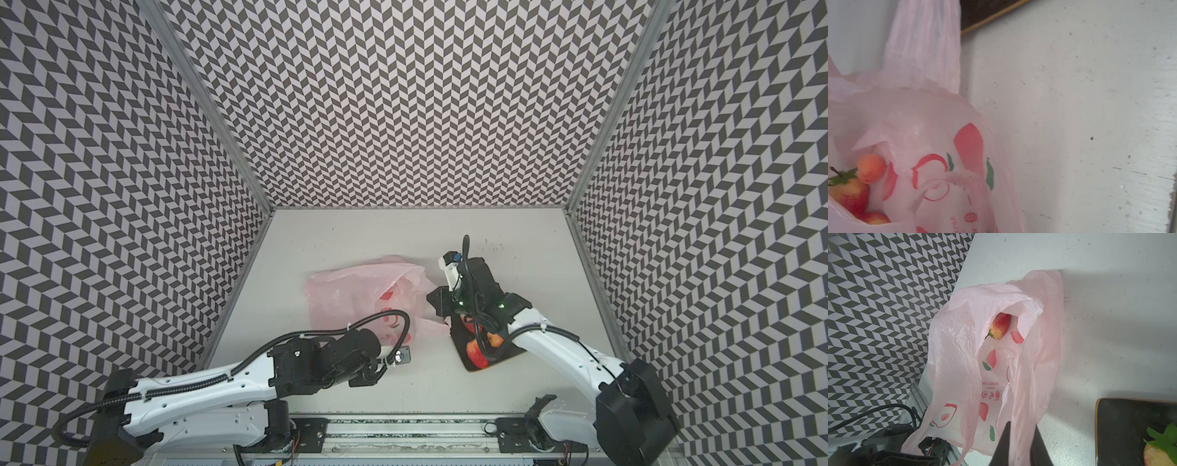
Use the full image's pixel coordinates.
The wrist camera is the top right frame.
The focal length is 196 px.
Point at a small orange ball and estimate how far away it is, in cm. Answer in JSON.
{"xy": [870, 171], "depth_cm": 28.6}
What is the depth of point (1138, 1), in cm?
17.4
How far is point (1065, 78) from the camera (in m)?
0.198
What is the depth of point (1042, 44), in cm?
20.8
